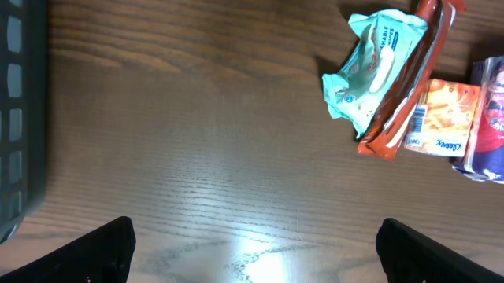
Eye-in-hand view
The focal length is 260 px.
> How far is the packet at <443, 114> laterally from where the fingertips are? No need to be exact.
right 188 mm
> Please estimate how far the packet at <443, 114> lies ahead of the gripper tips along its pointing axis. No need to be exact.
167 mm
